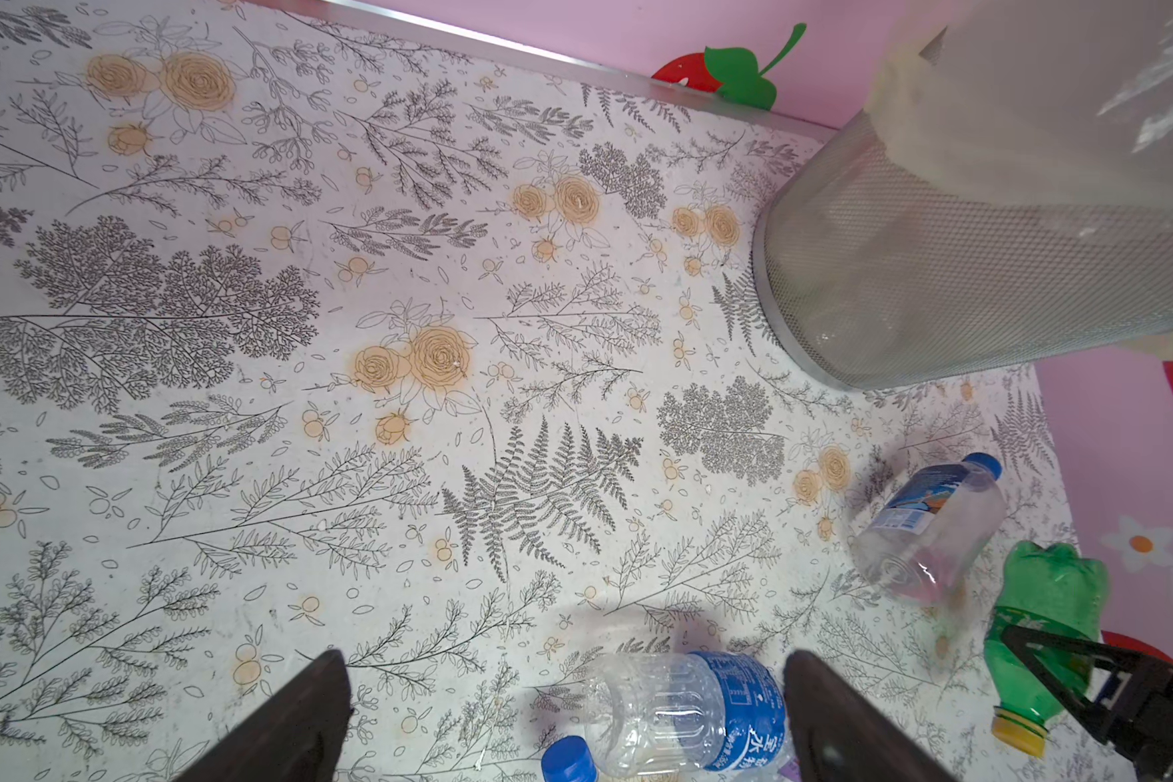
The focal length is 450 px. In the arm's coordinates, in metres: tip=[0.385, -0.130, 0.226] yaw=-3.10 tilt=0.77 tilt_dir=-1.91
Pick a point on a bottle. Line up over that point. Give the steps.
Bottle: pixel (915, 553)
Spot straight below the gripper: (462, 574)
Gap right in the image ≈ 0.365 m
Gap up in the image ≈ 0.006 m
Image right, in the arm's axes = (cos(yaw), sin(yaw)) = (cos(-3.10), sin(-3.10)) = (-0.999, -0.042)
Image up, in the arm's axes = (-sin(yaw), cos(yaw)) = (0.042, -0.999)
Move = gap right × image right + gap up × image up = 0.365 × (-0.999, -0.042) + 0.006 × (0.042, -0.999) = (-0.364, -0.021) m
New position = tip + move = (0.385, -0.130) + (-0.364, -0.021) = (0.021, -0.151) m
Distance to move = √((-0.364)² + (-0.021)²) = 0.365 m
Already lined up (within 0.02 m)? 0.365 ≥ 0.02, so no
